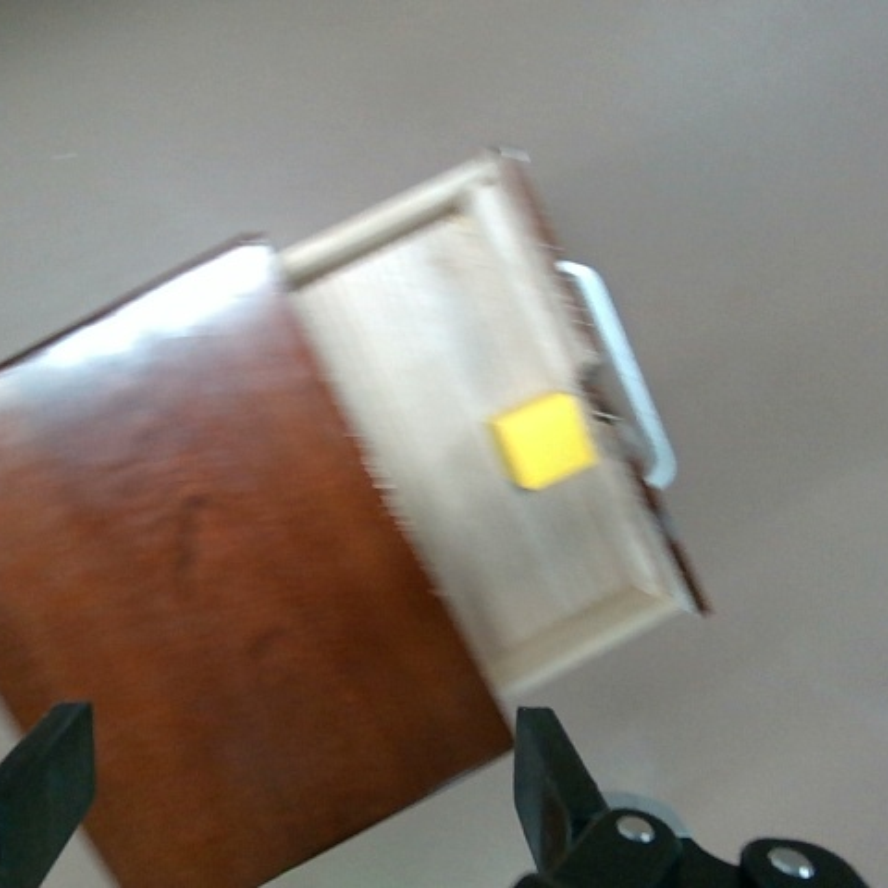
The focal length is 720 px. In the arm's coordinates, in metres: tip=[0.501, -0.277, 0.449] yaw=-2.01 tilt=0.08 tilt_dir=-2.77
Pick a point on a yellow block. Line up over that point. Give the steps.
Yellow block: at (544, 443)
Spot straight below the gripper: (308, 500)
Gap right in the picture ≈ 0.152 m
Gap up in the picture ≈ 0.022 m
Picture right, in the arm's axes = (cos(yaw), sin(yaw)) = (cos(-2.01), sin(-2.01)) = (-0.425, -0.905)
Picture up, in the arm's axes = (-sin(yaw), cos(yaw)) = (0.905, -0.425)
Move = gap right · picture right + gap up · picture up = 0.152 · (-0.425, -0.905) + 0.022 · (0.905, -0.425) = (-0.045, -0.147) m
Target = tip + move = (0.501, -0.277) + (-0.045, -0.147) = (0.456, -0.424) m
Length of the move = √((-0.045)² + (-0.147)²) = 0.154 m
Lined up to begin with (within 0.02 m)? 0.154 ≥ 0.02, so no
